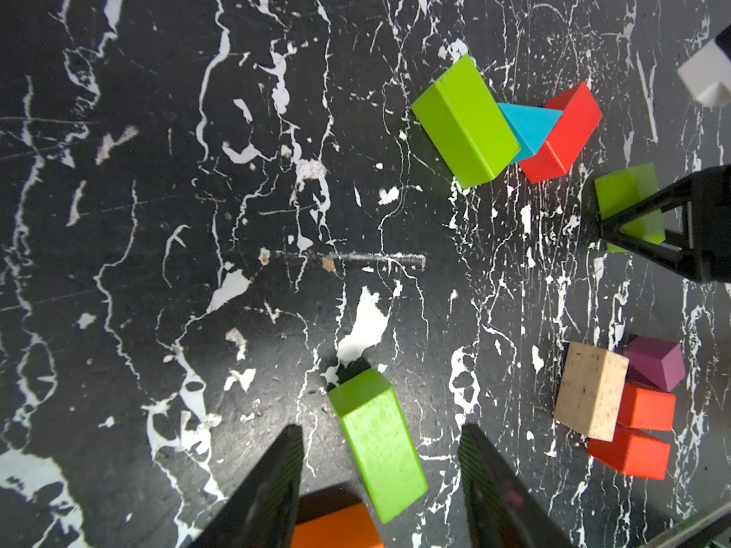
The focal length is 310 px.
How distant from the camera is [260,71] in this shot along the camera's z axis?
0.154 m

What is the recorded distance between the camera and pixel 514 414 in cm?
21.8

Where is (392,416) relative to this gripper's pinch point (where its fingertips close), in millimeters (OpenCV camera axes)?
(8, 17, 56)

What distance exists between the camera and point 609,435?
0.212 metres

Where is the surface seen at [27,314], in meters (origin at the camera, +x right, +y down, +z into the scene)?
(-0.132, 0.015, 0.129)

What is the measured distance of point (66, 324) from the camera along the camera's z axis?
0.436ft

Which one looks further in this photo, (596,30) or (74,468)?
(596,30)

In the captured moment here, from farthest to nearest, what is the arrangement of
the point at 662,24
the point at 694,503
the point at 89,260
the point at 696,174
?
the point at 694,503
the point at 662,24
the point at 696,174
the point at 89,260

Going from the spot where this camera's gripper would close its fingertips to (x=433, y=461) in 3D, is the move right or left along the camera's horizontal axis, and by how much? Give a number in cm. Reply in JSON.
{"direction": "right", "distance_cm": 3.8}

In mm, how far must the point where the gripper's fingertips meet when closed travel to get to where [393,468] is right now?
72

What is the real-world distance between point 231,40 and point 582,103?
0.213 meters

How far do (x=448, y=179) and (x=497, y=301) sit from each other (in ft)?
0.283

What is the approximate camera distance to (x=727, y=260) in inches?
6.46

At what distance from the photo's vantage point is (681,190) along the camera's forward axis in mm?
184

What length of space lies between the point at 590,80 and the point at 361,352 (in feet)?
0.897

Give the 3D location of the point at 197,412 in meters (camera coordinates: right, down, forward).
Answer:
(-0.078, 0.061, 0.150)

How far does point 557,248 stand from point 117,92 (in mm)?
276

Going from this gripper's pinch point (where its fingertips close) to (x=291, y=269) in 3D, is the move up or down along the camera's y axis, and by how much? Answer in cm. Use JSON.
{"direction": "up", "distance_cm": 5.1}

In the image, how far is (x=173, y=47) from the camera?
14.2cm

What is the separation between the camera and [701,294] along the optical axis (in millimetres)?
305

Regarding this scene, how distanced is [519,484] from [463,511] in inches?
6.91

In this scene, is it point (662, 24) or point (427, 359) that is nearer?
point (427, 359)

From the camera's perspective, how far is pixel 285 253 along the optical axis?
6.35 inches

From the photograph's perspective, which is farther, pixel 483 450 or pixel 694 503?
pixel 694 503

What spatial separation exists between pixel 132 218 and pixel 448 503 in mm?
234

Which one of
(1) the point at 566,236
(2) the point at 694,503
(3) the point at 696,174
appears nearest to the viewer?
(3) the point at 696,174

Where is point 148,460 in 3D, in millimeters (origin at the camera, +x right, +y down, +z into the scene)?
(-96, 78, 144)
